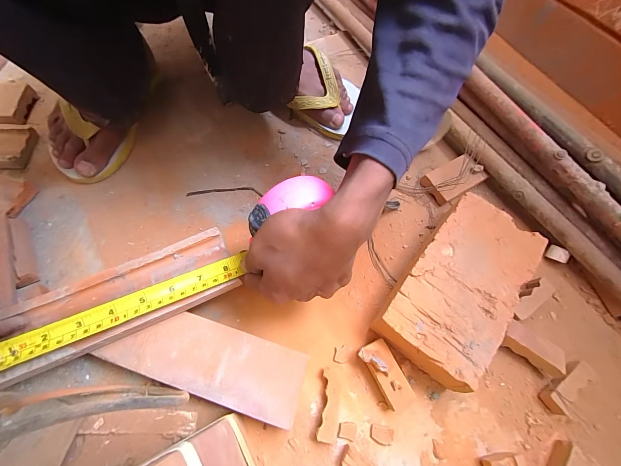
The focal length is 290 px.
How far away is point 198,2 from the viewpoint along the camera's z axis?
0.304 meters

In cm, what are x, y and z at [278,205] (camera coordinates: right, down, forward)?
(-2.5, -2.2, 22.7)

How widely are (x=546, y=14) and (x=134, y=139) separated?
65.0cm

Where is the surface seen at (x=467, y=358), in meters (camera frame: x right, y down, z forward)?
(0.141, 0.113, 0.260)

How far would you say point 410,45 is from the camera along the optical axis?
19.0cm

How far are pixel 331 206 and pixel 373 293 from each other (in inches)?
7.22

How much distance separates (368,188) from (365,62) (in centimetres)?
41.5

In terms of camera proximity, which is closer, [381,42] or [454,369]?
[381,42]

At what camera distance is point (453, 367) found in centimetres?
25.6

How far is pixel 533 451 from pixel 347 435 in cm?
17.9

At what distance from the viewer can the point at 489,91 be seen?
372 mm

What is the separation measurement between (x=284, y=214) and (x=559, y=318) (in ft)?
1.143

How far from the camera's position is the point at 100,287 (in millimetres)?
263

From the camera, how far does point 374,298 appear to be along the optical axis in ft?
1.080

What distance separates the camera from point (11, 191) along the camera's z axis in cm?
34.3

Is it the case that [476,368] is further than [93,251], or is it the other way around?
[93,251]

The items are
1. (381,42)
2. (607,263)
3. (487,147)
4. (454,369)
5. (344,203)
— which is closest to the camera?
(344,203)

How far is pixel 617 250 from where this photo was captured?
0.327m

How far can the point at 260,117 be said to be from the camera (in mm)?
423

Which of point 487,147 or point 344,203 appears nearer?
point 344,203

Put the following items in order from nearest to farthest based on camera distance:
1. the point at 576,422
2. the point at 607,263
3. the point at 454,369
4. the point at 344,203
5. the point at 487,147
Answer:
the point at 344,203, the point at 454,369, the point at 576,422, the point at 607,263, the point at 487,147

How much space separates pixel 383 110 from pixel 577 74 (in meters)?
0.502

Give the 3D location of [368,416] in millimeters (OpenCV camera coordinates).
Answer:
(56, 179, 281)
